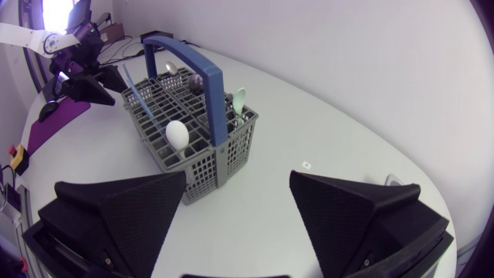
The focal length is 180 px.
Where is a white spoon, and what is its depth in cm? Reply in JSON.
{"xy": [177, 134], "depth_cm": 18.3}
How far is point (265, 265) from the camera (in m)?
0.199
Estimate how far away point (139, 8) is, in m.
0.993
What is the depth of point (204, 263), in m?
0.196
